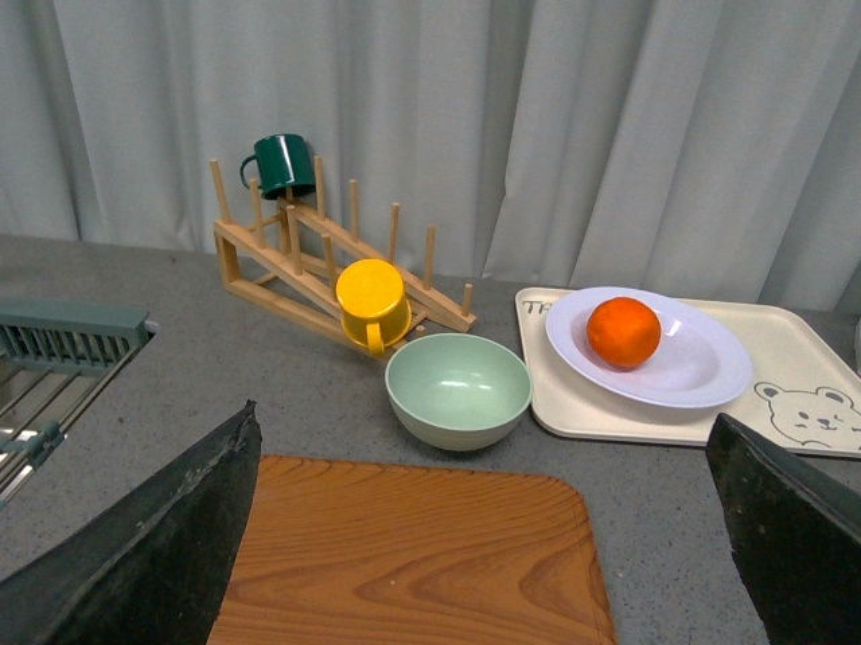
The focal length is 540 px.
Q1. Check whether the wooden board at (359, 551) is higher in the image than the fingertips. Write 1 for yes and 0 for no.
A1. 0

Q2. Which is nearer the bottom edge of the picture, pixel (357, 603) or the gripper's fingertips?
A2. pixel (357, 603)

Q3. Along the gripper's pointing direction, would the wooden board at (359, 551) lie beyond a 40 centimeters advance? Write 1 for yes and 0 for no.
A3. 0

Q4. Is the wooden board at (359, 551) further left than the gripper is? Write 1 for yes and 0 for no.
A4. 1

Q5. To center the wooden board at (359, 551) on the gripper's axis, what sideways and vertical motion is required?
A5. left: 6.1 centimeters / down: 27.0 centimeters

